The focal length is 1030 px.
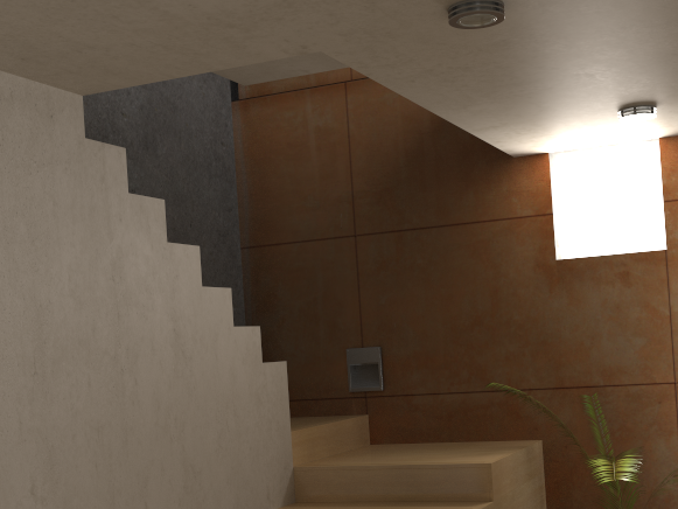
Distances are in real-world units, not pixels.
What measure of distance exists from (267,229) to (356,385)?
1136mm

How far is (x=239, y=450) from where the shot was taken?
477 centimetres

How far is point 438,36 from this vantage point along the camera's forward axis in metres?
3.50

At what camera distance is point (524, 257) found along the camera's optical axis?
5.80m

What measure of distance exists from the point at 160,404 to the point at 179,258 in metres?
0.64

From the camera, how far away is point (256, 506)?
4.85m

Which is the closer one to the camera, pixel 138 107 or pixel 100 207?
pixel 100 207

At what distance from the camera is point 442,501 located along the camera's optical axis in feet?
16.0

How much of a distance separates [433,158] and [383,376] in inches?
51.8

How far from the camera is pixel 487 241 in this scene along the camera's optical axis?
590cm

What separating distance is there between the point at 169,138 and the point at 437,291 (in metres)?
1.76

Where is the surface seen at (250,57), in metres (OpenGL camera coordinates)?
(-0.30, 0.67, -3.63)

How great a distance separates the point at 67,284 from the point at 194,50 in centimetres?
98

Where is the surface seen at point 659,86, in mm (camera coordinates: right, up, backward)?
(1358, 707, -4381)

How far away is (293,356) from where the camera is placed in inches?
251

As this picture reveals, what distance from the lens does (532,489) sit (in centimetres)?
542

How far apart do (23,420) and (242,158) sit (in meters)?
3.32

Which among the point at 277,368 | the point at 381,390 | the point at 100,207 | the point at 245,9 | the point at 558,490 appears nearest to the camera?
the point at 245,9

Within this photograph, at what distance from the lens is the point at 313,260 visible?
250 inches

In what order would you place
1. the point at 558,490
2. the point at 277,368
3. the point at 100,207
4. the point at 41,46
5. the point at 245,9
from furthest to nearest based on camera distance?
1. the point at 558,490
2. the point at 277,368
3. the point at 100,207
4. the point at 41,46
5. the point at 245,9

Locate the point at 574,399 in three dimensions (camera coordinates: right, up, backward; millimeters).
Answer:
(1304, -802, -5632)

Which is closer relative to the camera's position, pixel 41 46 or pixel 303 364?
pixel 41 46
